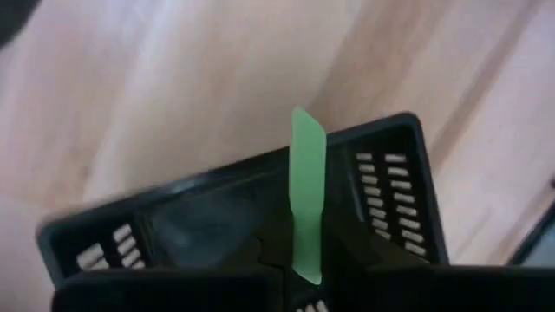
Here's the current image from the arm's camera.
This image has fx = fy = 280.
(1) Give the depth of the green stick at pixel (307, 191) relative to the camera. Use centimetres. Round it. Don't use digits.
Solution: Nine centimetres
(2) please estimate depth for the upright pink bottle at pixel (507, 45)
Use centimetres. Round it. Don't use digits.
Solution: Can't see any upright pink bottle
(3) the depth at point (383, 44) in centimetres? Round it. Don't use digits.
Solution: Sixteen centimetres
(4) From where this photo was taken, how far away is point (159, 140) in centimetres? Round it. Don't use digits.
Solution: Fifteen centimetres
